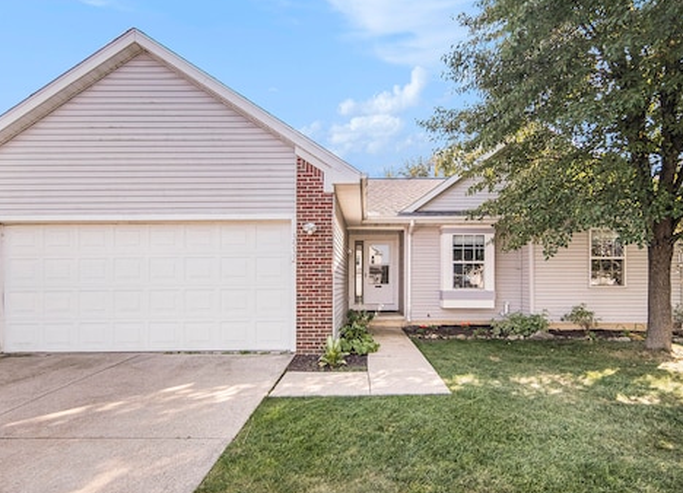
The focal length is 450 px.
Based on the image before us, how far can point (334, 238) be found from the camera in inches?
357

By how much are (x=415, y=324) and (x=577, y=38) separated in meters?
7.22

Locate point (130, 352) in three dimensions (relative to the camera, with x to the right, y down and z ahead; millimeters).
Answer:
(-3844, 1918, 8025)

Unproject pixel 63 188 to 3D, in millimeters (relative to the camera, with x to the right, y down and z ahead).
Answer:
(-5050, -1049, 7847)

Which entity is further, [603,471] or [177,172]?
[177,172]

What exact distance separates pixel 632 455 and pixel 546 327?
7.25 m

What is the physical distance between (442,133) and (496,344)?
462cm

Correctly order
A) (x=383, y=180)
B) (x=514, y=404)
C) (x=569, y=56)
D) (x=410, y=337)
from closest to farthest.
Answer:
(x=514, y=404)
(x=569, y=56)
(x=410, y=337)
(x=383, y=180)

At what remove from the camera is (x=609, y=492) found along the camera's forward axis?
352 centimetres

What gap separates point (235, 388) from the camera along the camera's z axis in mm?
5927

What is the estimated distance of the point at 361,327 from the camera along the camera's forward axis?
403 inches

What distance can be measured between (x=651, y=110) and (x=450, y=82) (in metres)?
3.46

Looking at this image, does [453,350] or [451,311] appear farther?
[451,311]

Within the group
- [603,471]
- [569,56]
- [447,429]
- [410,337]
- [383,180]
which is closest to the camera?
[603,471]

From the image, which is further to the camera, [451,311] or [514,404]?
[451,311]

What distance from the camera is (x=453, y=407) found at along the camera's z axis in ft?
17.4

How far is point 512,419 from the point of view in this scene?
5.01 m

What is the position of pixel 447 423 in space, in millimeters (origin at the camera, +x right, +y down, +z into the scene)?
(1079, 1823, 4771)

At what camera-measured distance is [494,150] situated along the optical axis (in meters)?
9.68

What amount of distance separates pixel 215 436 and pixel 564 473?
9.99ft

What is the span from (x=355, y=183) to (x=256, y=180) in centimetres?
179

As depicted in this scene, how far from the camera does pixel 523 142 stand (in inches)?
356

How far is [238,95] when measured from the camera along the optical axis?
25.4 feet
